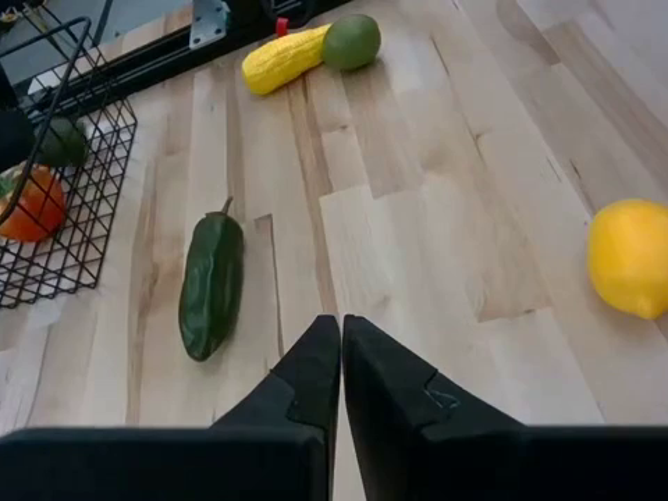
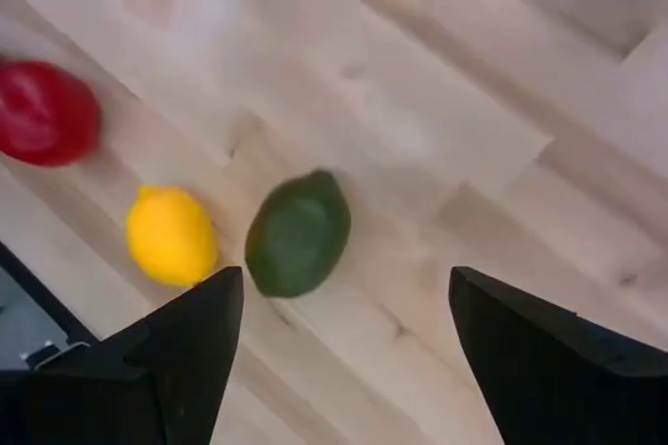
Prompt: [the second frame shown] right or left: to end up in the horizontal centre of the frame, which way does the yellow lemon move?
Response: right

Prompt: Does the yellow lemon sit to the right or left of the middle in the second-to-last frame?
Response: right

